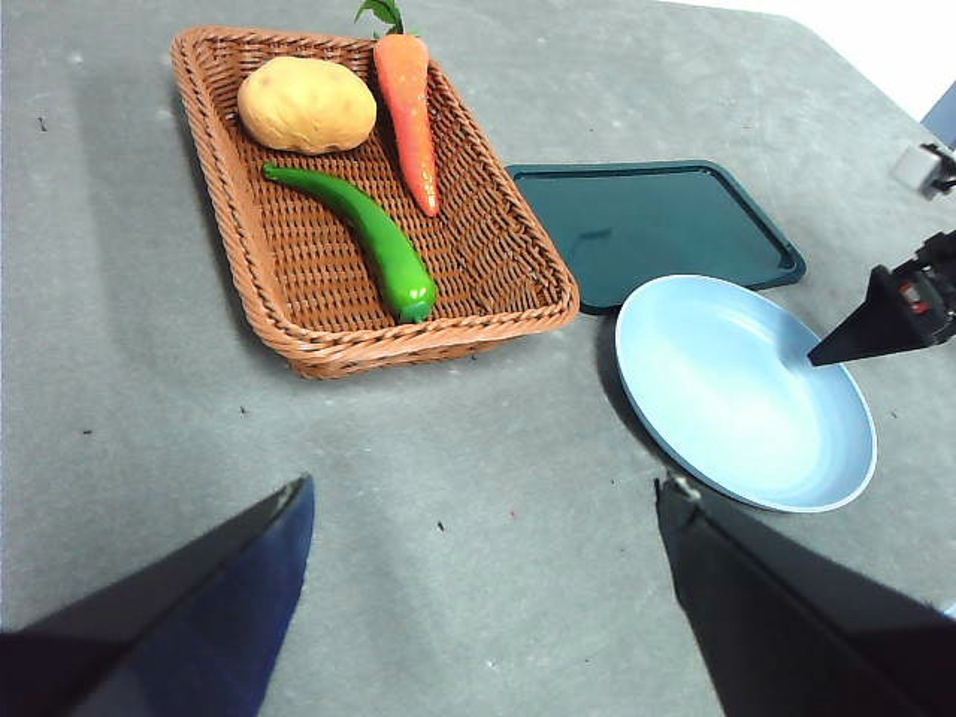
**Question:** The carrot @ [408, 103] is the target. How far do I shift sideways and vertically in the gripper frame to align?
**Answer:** 5.8 centimetres left; 7.3 centimetres up

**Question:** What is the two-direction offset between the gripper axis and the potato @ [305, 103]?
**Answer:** 12.2 centimetres left; 7.3 centimetres up

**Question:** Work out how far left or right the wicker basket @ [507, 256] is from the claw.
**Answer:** 1.2 centimetres right

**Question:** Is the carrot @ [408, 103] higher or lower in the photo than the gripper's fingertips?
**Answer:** higher

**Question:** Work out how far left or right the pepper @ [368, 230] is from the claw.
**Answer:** 7.6 centimetres left

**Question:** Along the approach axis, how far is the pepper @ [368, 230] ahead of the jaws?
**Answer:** 31.4 centimetres

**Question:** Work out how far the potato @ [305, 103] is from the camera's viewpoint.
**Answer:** 45.2 centimetres

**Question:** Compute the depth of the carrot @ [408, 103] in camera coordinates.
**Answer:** 48.9 centimetres

